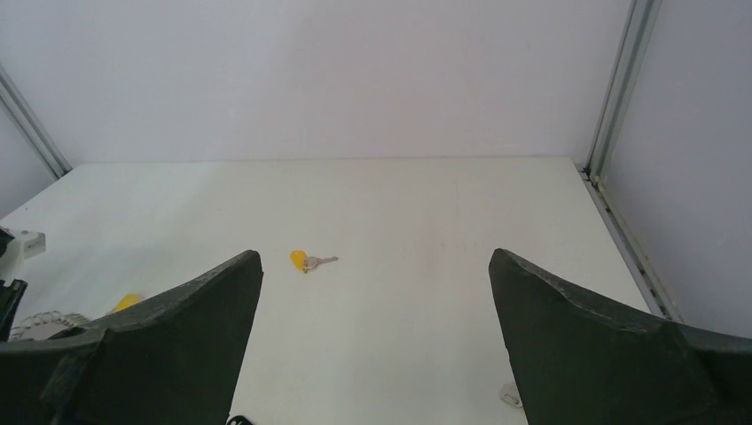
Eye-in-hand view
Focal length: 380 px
From this vantage point, how far off is the yellow-tagged key seen at 299,256?
Roughly 22.4 in
Find the left/right offset of the yellow-tagged key seen at 299,256 relative to the tips of the gripper.
Left by 4.6 in
